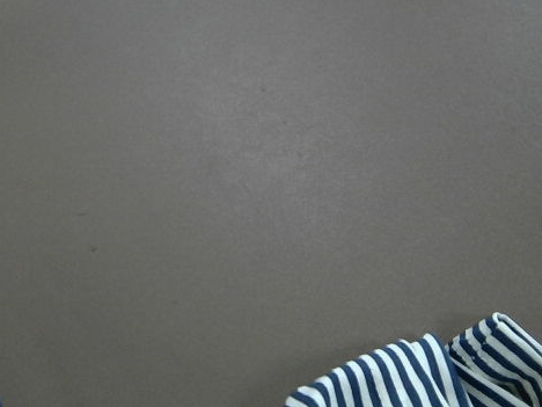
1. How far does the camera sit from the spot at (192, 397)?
8.6 inches
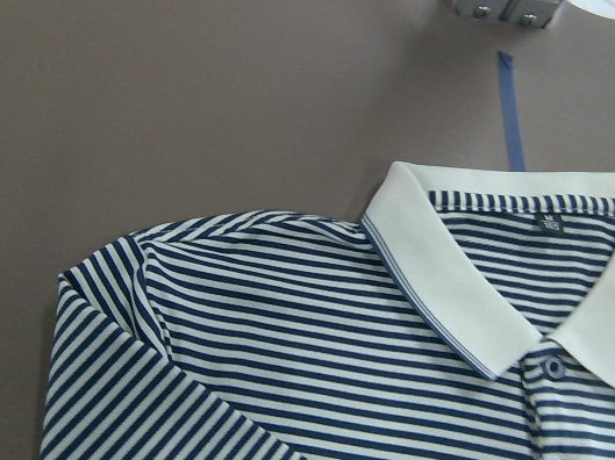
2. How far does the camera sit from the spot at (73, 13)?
12.5 inches
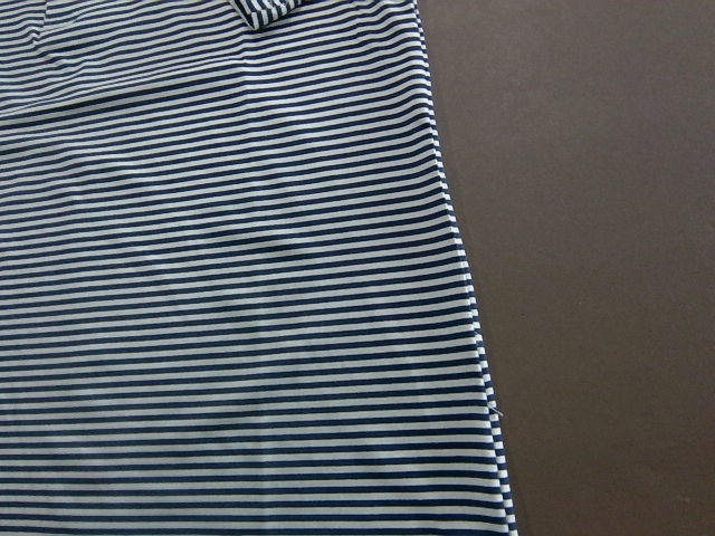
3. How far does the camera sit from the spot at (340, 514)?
9.8 inches
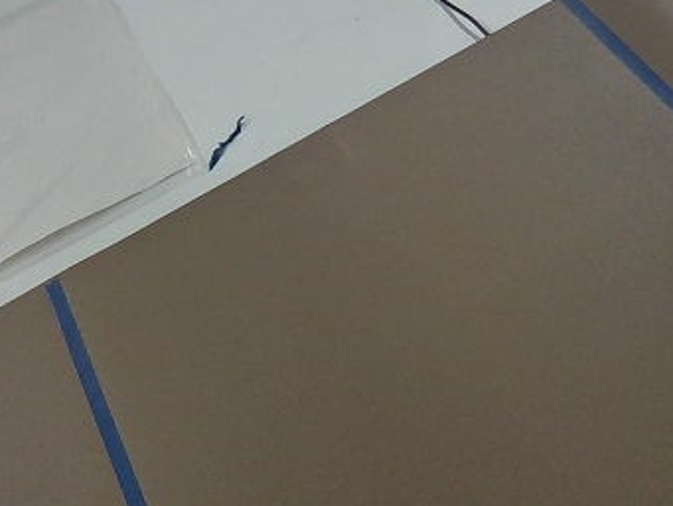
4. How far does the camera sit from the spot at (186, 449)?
20.8 inches
